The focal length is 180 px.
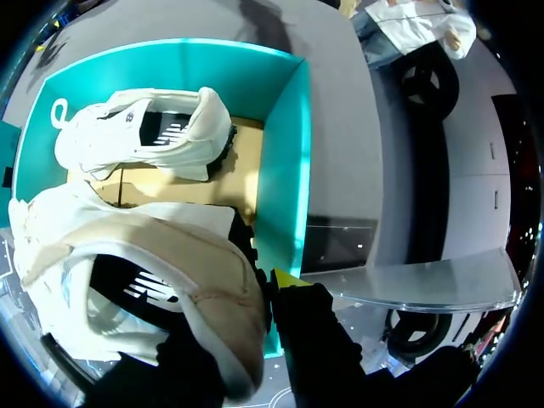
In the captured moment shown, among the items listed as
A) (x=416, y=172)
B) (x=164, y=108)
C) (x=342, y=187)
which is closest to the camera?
(x=164, y=108)

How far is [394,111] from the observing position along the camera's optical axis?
4.473ft

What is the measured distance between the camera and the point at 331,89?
0.306 m

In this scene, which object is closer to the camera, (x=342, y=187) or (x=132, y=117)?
(x=132, y=117)

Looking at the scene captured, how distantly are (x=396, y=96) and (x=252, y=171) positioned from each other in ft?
7.470

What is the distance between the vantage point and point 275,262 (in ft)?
0.556

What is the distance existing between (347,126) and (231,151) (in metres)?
0.239

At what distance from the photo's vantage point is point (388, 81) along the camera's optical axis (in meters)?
1.386

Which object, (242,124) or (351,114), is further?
(351,114)

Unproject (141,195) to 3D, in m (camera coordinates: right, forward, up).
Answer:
(-0.179, 0.215, 0.011)

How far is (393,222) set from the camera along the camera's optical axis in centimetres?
129.0

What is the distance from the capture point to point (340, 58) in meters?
0.317

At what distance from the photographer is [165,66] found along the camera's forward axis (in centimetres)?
13.0

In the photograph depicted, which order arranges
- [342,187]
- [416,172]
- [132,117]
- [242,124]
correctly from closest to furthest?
[132,117]
[242,124]
[342,187]
[416,172]

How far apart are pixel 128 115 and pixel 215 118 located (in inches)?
3.81

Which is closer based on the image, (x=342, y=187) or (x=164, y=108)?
(x=164, y=108)

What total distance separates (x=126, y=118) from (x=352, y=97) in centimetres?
42.0

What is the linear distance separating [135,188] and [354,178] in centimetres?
38.2

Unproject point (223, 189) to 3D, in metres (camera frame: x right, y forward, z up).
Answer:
(-0.060, 0.249, 0.019)

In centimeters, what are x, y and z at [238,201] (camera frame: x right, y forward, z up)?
(-3.9, 25.5, 0.3)

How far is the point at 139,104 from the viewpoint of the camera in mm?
128

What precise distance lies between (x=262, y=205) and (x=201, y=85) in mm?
172

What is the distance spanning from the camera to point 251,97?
19.9 cm
